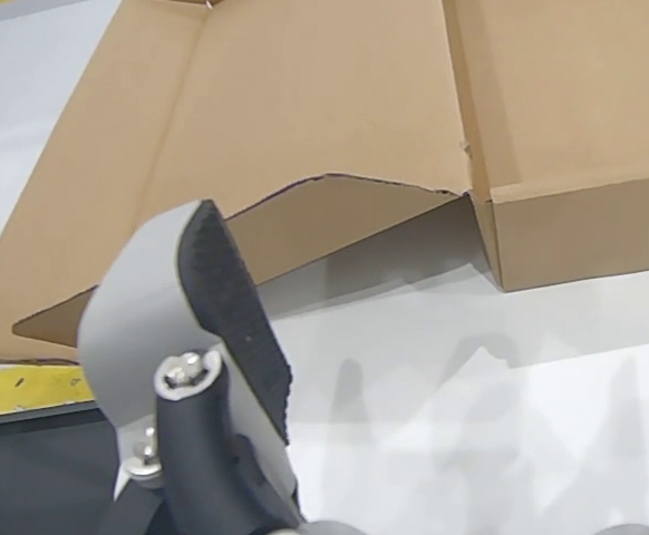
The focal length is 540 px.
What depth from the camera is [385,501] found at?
0.206 metres

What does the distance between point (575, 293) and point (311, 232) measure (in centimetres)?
11.9

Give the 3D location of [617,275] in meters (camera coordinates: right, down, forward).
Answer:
(0.128, 0.005, 0.217)

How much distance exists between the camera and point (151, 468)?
0.094 metres

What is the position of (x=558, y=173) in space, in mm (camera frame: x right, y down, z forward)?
(124, -50, 268)

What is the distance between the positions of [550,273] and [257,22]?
0.923ft

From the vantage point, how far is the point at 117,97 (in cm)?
38.4

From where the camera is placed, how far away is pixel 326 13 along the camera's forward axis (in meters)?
0.325

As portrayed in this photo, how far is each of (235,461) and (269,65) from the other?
11.74 inches

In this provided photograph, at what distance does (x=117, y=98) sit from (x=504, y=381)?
0.313 metres

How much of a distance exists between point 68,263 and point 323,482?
181mm

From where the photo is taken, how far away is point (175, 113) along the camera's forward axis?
38.8 cm

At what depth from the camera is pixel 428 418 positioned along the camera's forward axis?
216mm

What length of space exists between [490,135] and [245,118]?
0.471 feet

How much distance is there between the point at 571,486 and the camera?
185mm

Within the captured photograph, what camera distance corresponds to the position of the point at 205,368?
9.6cm

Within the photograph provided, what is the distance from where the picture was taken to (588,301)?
218 mm

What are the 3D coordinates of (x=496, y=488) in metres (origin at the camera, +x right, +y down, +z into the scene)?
(0.063, 0.082, 0.194)
